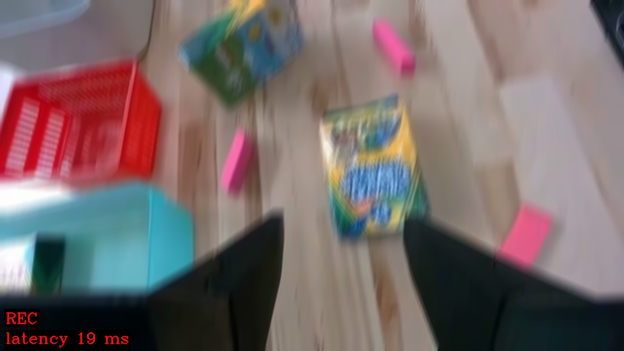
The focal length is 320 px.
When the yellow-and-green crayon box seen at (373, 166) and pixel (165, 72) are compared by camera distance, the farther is pixel (165, 72).
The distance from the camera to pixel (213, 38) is 26.0cm.
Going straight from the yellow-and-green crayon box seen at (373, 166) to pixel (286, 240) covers 9.9cm.
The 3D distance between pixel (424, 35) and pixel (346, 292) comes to 24.7cm.
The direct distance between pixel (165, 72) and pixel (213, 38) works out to 13.3cm.
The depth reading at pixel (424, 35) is 30.1cm.
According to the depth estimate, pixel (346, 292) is 25.0cm from the camera.
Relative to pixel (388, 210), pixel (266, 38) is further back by 5.4cm.
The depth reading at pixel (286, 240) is 27.3cm.
